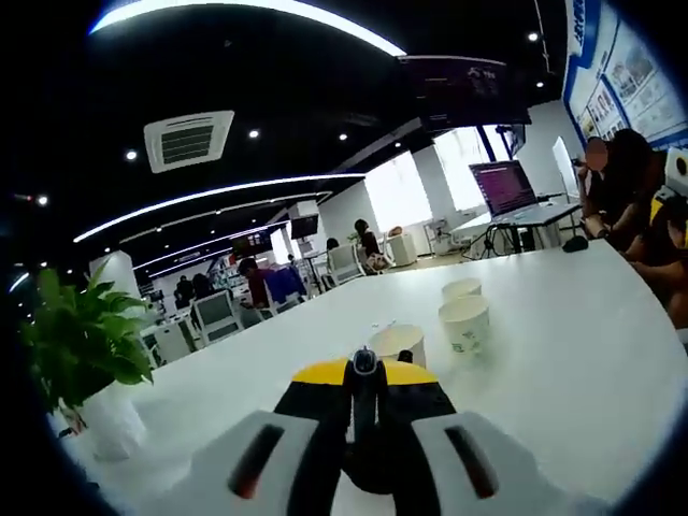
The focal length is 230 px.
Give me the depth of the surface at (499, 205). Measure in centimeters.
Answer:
Approximately 73.8 cm.
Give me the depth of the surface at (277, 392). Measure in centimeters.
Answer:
33.4 cm, roughly.
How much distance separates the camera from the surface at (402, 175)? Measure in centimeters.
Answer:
That's 492.3 cm.
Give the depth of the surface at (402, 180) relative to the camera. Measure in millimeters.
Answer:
Around 4943 mm.
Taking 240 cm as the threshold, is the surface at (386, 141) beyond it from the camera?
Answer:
yep
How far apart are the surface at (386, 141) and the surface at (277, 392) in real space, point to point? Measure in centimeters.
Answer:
Best guess: 478.2 cm.
